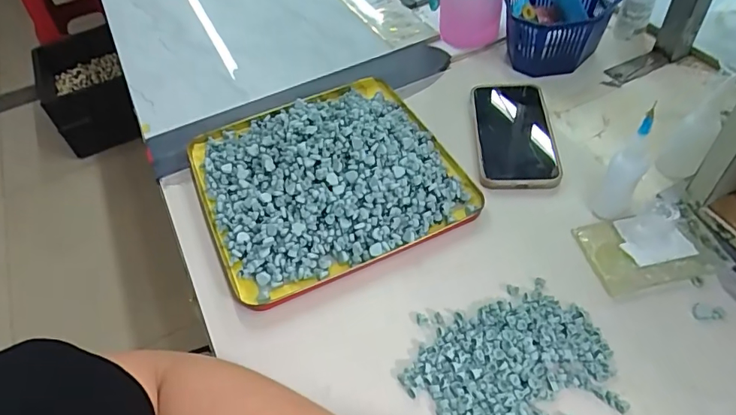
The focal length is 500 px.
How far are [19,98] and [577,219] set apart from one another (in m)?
2.683

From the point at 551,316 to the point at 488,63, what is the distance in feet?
1.309

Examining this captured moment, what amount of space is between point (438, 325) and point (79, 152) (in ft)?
6.684

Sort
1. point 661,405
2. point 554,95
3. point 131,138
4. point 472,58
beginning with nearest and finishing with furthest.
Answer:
point 661,405 → point 554,95 → point 472,58 → point 131,138

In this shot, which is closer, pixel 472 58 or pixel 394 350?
pixel 394 350

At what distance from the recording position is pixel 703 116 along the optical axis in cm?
45.7

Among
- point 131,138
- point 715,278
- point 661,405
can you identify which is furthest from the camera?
point 131,138

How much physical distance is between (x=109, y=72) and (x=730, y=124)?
7.129 ft

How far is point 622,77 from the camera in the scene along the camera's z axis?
23.99 inches

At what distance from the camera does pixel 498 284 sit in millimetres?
420

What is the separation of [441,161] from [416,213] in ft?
0.252

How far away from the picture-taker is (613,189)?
44.0cm

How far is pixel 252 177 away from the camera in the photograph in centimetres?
50.1

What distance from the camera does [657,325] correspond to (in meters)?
0.385

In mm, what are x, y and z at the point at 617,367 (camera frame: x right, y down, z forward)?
(182, 116, 364)

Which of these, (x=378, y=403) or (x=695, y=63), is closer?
(x=378, y=403)

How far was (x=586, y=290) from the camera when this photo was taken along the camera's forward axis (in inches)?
16.00

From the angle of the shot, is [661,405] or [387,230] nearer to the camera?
[661,405]

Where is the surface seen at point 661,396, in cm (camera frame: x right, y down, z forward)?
(20.7, 13.3, 35.3)

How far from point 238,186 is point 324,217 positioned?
107mm

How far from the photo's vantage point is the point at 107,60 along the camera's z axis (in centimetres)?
212.8

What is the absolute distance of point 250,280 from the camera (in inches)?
17.11

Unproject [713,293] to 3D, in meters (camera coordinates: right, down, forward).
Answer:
(0.275, 0.068, 0.399)
